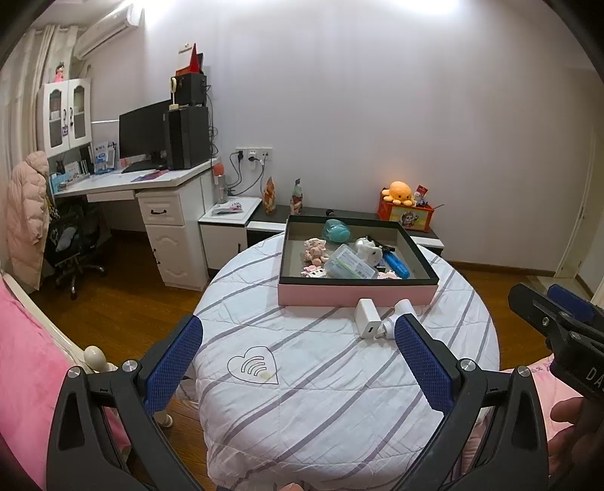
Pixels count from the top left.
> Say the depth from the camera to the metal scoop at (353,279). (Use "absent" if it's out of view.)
absent
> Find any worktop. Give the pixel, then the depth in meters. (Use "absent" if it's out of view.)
(340,408), 0.23 metres
